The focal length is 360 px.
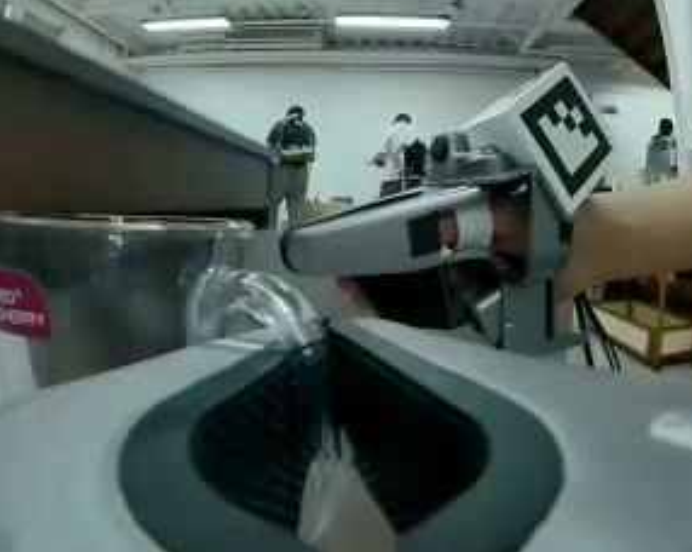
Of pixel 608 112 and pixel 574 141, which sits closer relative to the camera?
pixel 574 141

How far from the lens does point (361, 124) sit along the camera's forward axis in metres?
4.317

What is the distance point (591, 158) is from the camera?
16.6 cm

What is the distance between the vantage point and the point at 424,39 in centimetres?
382.1

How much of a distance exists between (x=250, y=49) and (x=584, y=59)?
4468 millimetres

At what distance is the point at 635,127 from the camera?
12.940 feet

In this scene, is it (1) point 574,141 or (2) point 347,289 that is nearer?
(1) point 574,141

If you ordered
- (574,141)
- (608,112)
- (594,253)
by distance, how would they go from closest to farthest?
(574,141) → (594,253) → (608,112)

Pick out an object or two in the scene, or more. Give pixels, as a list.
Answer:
- handle (252, 315)

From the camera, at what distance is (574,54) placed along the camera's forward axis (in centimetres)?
362.8

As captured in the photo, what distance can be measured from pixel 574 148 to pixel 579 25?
4.495m

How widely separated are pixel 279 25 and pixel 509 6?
2664mm

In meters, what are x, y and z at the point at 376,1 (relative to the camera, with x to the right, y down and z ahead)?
(0.382, -2.828, 3.094)

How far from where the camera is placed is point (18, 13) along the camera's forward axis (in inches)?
95.47

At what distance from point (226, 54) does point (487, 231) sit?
16.675ft

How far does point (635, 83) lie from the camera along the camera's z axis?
12.402ft

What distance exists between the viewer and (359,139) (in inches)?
171.96

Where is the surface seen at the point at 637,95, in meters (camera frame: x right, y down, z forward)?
(4.004, -2.058, 3.825)
